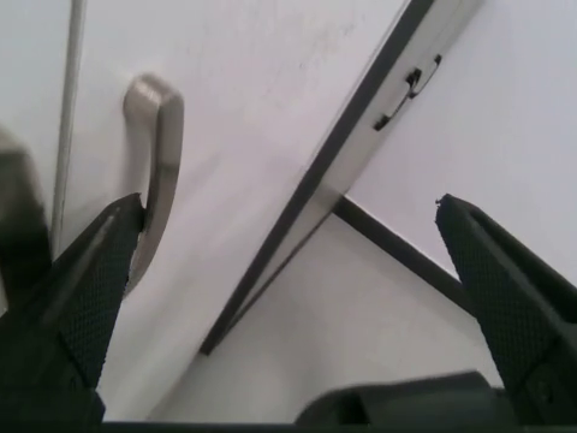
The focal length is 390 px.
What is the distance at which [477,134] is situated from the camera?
0.94 m

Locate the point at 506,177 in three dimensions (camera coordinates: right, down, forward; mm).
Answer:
(511, -92, 958)

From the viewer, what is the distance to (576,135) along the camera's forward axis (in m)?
0.86

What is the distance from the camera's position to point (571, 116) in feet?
2.79

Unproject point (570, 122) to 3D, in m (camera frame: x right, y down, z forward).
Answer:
(0.586, -0.197, 0.857)

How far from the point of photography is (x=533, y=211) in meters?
0.97

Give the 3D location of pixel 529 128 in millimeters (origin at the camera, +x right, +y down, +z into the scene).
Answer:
(522, -192, 889)

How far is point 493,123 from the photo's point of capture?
2.989ft

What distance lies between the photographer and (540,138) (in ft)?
2.93

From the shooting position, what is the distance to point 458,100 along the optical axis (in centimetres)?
90.4

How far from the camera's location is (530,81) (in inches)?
33.16

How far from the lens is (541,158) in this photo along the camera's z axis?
2.987ft
